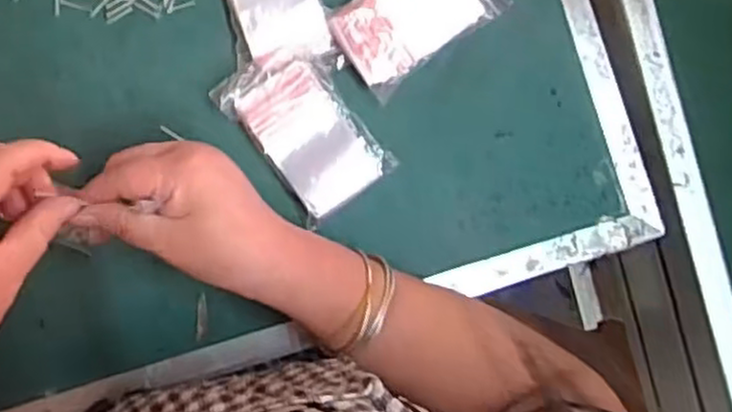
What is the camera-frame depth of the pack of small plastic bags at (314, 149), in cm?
48.9
